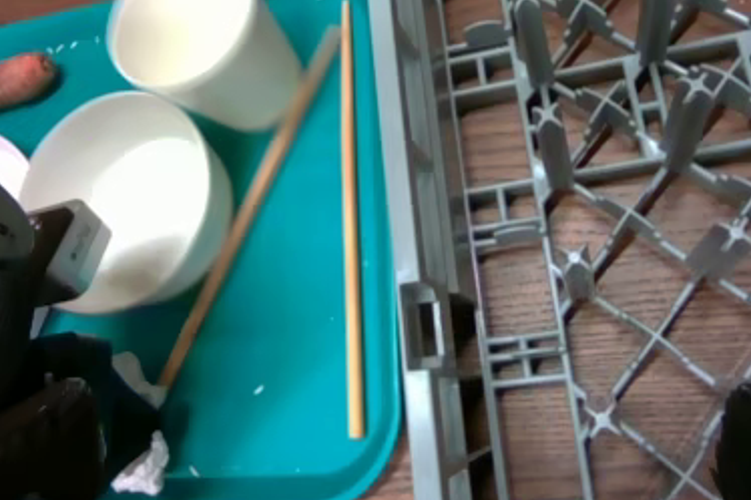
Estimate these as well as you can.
Pick the item nearer the photo's left edge: the white cup at pixel (x=201, y=51) or the carrot at pixel (x=19, y=79)?
Answer:
the carrot
Judged from the camera's view, is the sentence 'the white cup at pixel (x=201, y=51) is not on the gripper's left' false or true?
Answer:
false
